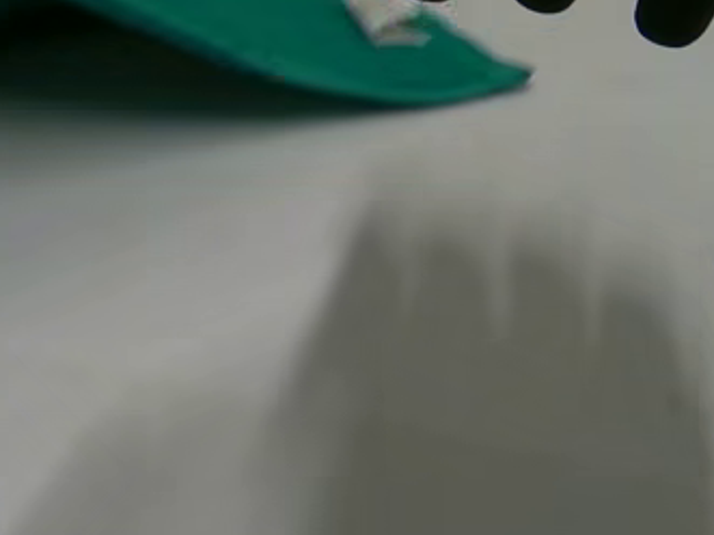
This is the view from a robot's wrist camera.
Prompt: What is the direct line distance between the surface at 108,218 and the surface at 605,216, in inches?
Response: About 5.6 in.

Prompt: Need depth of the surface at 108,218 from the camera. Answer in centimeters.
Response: Close to 24.6 cm.

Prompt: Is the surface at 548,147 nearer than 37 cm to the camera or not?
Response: Yes

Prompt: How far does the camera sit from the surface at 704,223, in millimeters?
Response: It's roughly 242 mm from the lens.

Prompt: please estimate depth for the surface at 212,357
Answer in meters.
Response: 0.198 m.

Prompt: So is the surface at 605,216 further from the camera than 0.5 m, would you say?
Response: No

